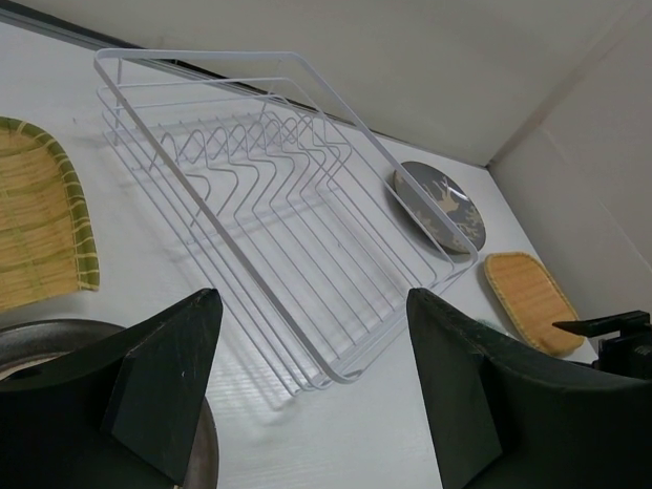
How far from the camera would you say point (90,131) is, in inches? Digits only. 18.9
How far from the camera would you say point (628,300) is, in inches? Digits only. 30.5
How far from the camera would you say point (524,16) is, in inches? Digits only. 29.1
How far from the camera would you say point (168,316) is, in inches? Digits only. 4.4
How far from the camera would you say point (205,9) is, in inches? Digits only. 23.7
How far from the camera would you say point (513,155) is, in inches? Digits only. 39.9
